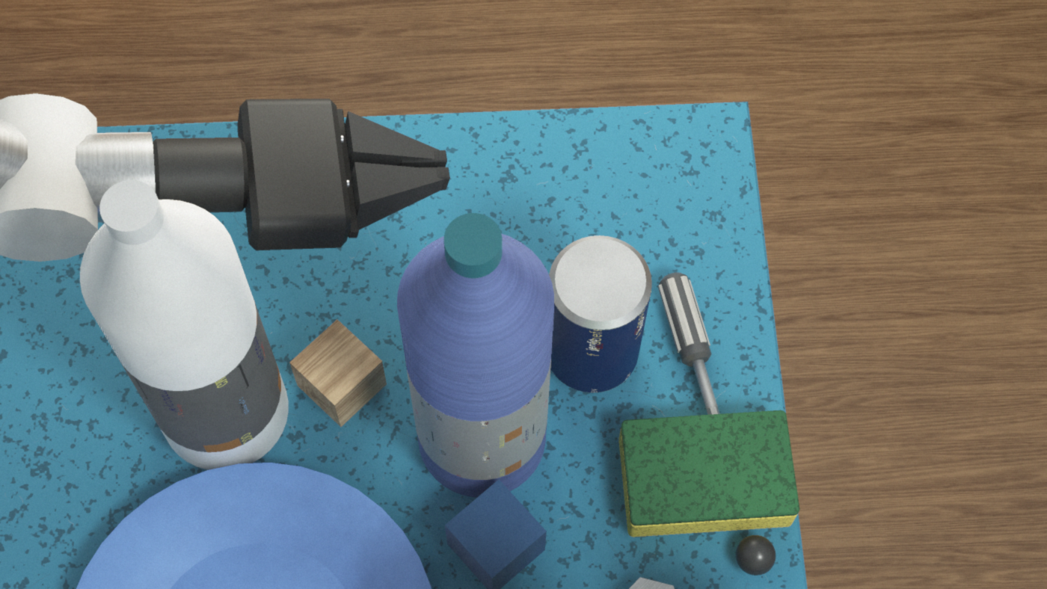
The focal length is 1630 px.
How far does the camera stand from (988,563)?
1.918 m

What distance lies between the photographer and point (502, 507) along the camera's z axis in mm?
1051

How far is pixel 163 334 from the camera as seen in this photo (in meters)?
0.893

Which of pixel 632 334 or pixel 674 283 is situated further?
pixel 674 283

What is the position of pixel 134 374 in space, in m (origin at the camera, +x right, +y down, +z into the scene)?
(-0.230, 0.048, 0.963)

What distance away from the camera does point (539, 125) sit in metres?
1.219

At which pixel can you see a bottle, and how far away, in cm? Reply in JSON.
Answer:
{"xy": [185, 326], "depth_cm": 89.4}

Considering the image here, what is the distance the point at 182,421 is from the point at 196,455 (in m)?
0.070

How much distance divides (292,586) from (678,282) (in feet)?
1.107

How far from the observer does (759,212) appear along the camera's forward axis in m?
1.191

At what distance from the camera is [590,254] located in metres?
1.041

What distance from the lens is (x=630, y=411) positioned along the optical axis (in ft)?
3.699

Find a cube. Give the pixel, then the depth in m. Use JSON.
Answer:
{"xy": [496, 537], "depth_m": 1.043}

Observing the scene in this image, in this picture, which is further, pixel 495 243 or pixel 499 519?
pixel 499 519

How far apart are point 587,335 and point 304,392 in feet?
0.715

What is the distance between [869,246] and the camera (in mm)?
2085

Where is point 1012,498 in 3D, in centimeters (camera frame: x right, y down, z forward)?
(58.6, 24.5, 195.0)

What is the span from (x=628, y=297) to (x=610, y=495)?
0.153 metres

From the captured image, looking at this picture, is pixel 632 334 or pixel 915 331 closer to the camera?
pixel 632 334
